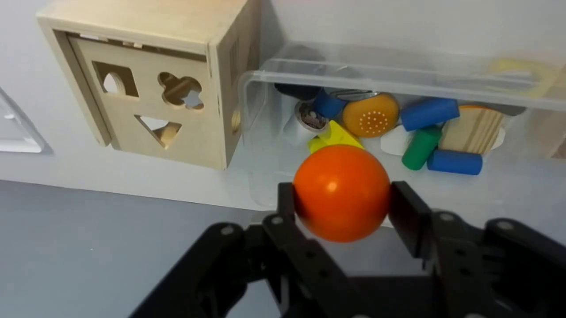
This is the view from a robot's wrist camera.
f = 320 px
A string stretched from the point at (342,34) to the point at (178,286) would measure 33.1 centimetres.
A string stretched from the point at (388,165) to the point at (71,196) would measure 64.3 centimetres.
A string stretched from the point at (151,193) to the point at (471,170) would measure 57.5 centimetres.
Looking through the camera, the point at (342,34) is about 35.6 centimetres away.
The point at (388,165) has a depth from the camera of 48.1 centimetres.
